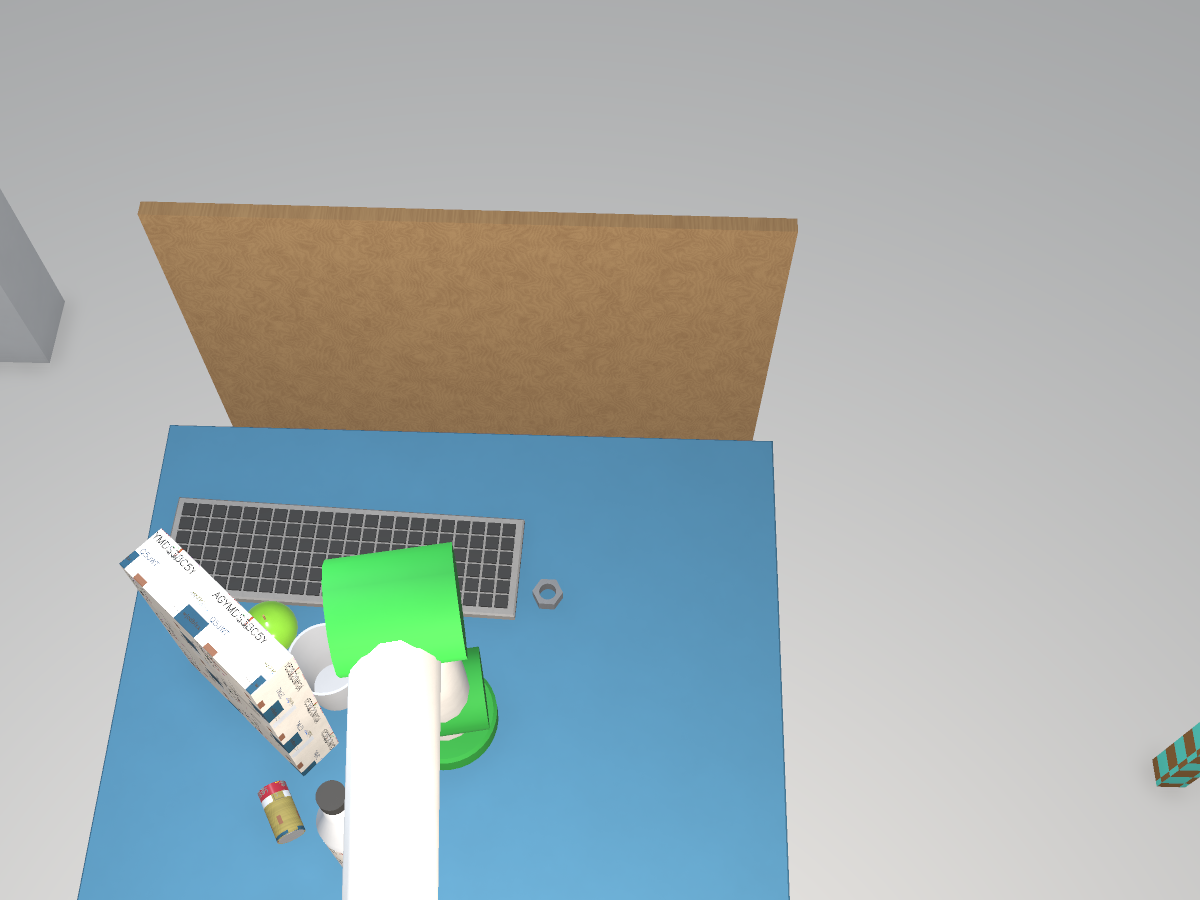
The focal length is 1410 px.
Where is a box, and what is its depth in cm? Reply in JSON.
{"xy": [232, 650], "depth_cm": 137.4}
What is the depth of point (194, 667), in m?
1.671
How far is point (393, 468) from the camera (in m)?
1.799
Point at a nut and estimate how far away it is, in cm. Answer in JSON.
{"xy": [544, 586], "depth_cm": 171.3}
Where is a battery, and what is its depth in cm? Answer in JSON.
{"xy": [281, 812], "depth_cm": 155.8}
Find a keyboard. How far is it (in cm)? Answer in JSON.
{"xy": [308, 535], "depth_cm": 173.5}
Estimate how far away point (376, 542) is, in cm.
173.5
